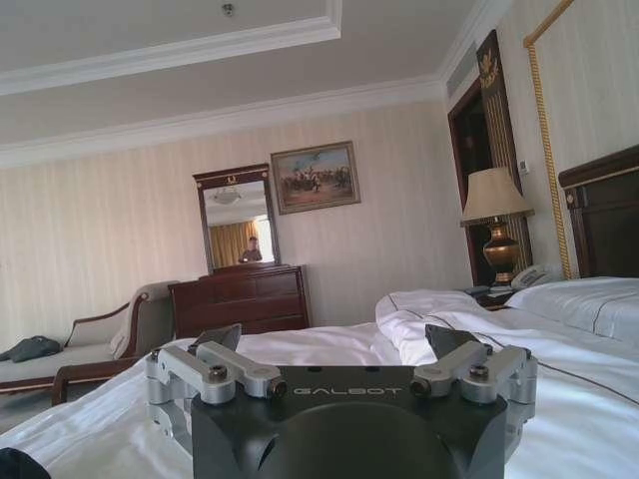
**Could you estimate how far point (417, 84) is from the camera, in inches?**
145.4 inches

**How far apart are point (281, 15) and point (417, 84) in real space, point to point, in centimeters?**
160.3 centimeters

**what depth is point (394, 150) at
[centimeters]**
369.2 centimeters

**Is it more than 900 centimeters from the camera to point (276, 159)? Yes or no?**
No

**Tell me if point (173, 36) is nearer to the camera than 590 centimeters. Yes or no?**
Yes

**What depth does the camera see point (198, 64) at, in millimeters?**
2861 millimeters

